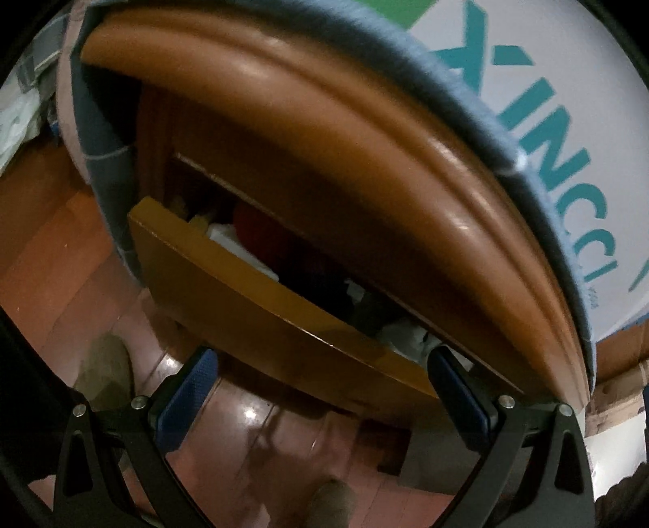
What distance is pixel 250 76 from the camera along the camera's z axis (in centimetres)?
4.5

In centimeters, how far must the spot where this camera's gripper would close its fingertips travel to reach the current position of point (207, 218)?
15.4

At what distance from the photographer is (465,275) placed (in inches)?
2.76

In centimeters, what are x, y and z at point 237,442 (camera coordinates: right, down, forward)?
(-16.3, 31.8, 38.2)

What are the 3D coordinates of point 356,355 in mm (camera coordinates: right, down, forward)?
(20, 48, 146)

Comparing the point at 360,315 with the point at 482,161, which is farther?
the point at 360,315

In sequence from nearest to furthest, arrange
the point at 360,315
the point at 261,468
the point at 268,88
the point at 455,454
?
the point at 268,88
the point at 360,315
the point at 455,454
the point at 261,468

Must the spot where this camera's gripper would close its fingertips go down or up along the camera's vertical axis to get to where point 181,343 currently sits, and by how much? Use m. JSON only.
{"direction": "down", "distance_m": 0.088}

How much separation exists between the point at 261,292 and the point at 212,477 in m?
0.455

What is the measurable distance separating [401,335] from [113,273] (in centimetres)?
49.9

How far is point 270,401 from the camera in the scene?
17.83 inches

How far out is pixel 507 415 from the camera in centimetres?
5.5

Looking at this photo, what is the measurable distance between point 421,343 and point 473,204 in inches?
7.22

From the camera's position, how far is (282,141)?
57mm

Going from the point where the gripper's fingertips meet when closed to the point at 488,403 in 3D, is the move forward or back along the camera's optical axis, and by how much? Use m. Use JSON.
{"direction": "back", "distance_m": 0.067}

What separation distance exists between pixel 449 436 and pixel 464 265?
43.7cm

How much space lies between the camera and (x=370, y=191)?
61 millimetres

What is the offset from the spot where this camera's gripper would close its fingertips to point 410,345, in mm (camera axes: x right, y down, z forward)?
(78, 26, 76)

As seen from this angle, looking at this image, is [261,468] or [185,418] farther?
[261,468]

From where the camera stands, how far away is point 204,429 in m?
0.365

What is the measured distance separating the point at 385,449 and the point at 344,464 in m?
0.130

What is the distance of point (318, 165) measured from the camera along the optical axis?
0.060 metres

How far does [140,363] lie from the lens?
13.42 inches

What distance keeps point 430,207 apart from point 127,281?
50.5 cm

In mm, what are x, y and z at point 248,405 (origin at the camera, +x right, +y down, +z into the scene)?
(-146, 251, 429)

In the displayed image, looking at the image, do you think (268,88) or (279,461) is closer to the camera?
(268,88)

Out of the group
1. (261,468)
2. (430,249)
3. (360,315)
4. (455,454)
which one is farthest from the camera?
(261,468)
